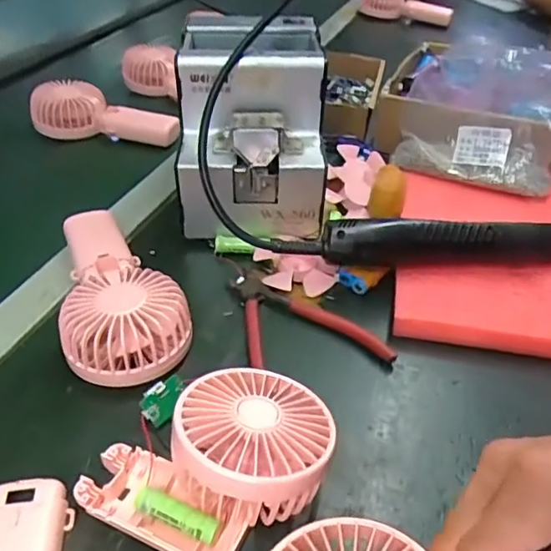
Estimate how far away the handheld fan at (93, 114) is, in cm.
67.0
